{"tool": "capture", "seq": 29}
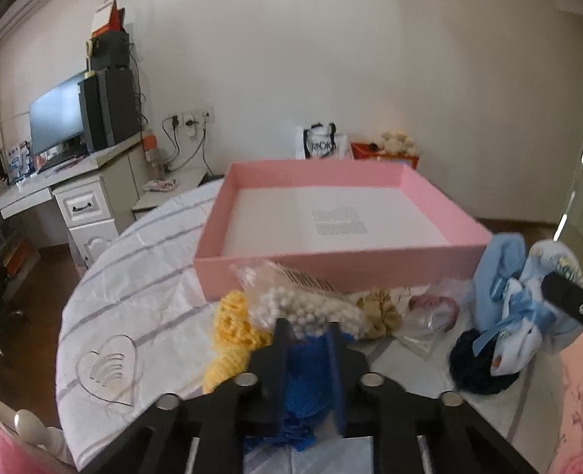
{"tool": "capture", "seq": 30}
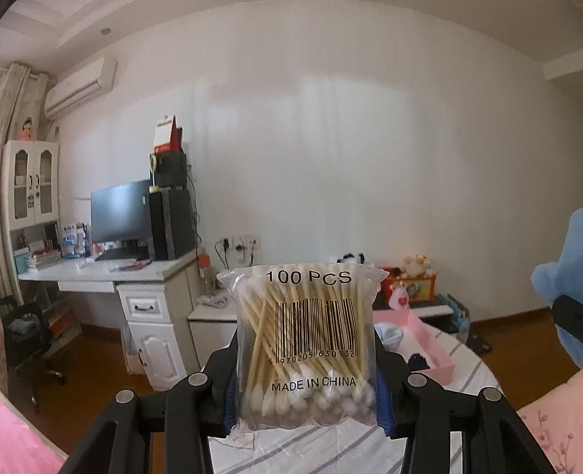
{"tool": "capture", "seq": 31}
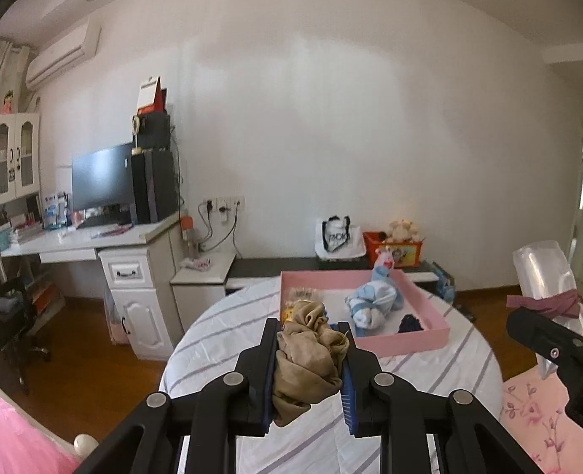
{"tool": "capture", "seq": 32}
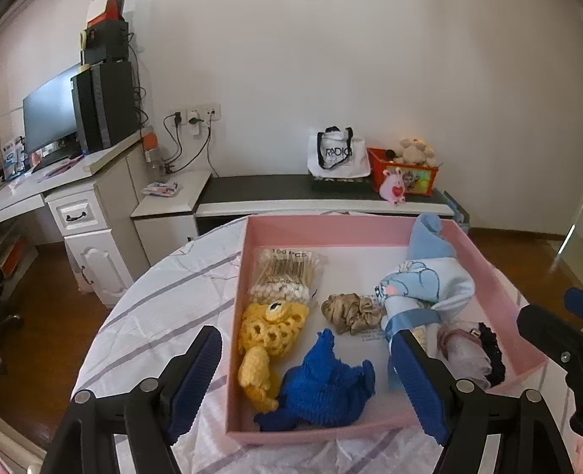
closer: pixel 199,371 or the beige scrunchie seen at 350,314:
pixel 199,371
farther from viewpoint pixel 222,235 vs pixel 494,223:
pixel 494,223
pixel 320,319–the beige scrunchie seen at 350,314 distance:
4.0 centimetres
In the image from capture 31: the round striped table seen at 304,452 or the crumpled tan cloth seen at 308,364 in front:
the crumpled tan cloth
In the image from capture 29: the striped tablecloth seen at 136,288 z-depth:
25.2 centimetres
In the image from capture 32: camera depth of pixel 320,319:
30.9 centimetres
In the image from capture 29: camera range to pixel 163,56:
129.7 centimetres
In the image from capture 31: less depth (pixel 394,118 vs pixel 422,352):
pixel 422,352
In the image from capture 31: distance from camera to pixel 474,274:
206.8 centimetres
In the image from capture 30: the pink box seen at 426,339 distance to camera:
52.7 centimetres
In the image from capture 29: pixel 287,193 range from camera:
43.7 centimetres
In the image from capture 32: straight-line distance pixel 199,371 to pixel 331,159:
149.7 centimetres
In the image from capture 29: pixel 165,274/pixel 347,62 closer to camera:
pixel 165,274
